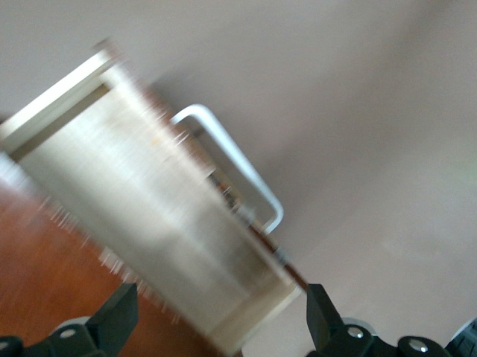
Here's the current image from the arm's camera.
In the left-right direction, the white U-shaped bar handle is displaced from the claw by 1.2 inches left.
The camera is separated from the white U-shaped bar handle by 12.0 inches.
